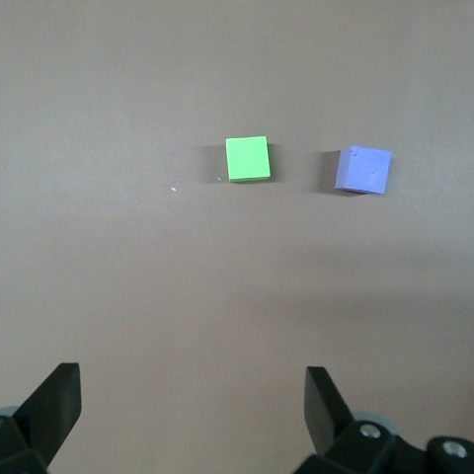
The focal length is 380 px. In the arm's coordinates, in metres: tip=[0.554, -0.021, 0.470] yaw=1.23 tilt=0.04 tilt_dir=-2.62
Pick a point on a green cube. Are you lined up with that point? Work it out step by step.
Green cube: pixel (248, 159)
Spot straight below the gripper: (221, 261)
Offset right in the image ~ 0.043 m
Offset up in the image ~ 0.159 m
Image right, in the arm's axes = (cos(yaw), sin(yaw)) = (cos(1.23), sin(1.23)) = (0.334, 0.942)
Image up, in the arm's axes = (-sin(yaw), cos(yaw)) = (-0.942, 0.334)
Move = offset right * image right + offset up * image up = 0.043 * (0.334, 0.942) + 0.159 * (-0.942, 0.334) = (-0.135, 0.094) m
Target = tip + move = (0.554, -0.021) + (-0.135, 0.094) = (0.419, 0.073) m
Distance to move = sqrt((-0.135)**2 + 0.094**2) = 0.165 m
Lined up (within 0.02 m)? 0.165 >= 0.02, so no
